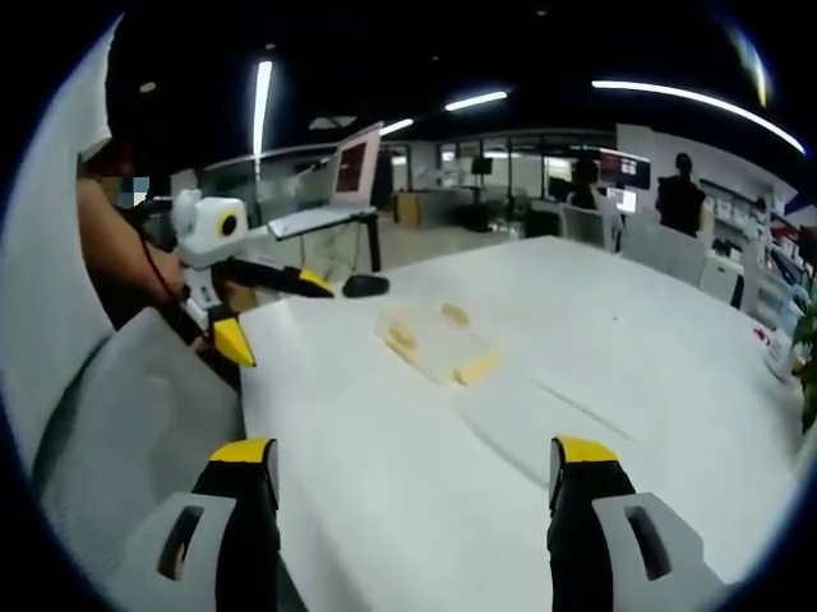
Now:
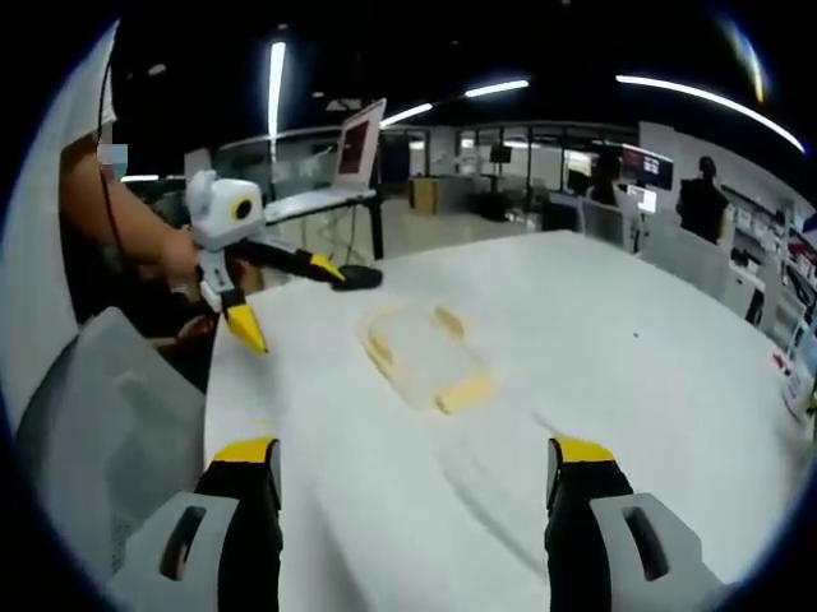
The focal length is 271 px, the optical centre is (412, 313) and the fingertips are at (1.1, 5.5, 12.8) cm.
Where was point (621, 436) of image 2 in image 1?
[616, 402]
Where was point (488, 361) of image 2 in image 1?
[494, 344]
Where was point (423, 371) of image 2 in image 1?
[440, 354]
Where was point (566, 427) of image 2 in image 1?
[569, 392]
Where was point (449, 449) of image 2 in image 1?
[471, 411]
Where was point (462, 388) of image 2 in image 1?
[474, 365]
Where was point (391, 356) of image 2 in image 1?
[413, 343]
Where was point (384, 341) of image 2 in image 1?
[406, 331]
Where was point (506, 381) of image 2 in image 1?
[511, 358]
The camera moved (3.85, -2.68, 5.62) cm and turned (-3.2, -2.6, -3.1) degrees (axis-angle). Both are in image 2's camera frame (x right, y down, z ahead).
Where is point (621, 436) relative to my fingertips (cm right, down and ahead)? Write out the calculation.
In image 1: (616, 402)
Lens distortion: too large to triangulate
Depth ≈ 19.3 cm
Right of the camera ≈ 21.2 cm
Down from the camera ≈ 12.6 cm
From the fingertips = (right, down, depth) - fingertips = (21.2, 12.6, 19.3) - (1.1, 5.5, 12.8) = (20.1, 7.1, 6.5) cm
Would closing now pinch that exact spot? no
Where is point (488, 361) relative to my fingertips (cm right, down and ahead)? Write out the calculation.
In image 1: (494, 344)
Lens distortion: small
Without the rotation = (494, 344) rotated by (3.2, 2.6, 3.1) degrees = (506, 334)
Disparity in y = 334 - 361 = -27 px
Pixels from centre = 334 - 313 = 21 px
Depth = (focal length × move down - pixels from centre × move ahead) / disparity = (271 × (-2.68) - 21 × 5.62) / (-27) = (-726.28 - 118.02) / (-27) = -844.3 / (-27) = 31.3 cm
Right of the camera ≈ 9.1 cm
Down from the camera ≈ 5.8 cm
From the fingertips = (right, down, depth) - fingertips = (9.1, 5.8, 31.3) - (1.1, 5.5, 12.8) = (8.0, 0.3, 18.5) cm
Would closing now pinch that exact spot? no
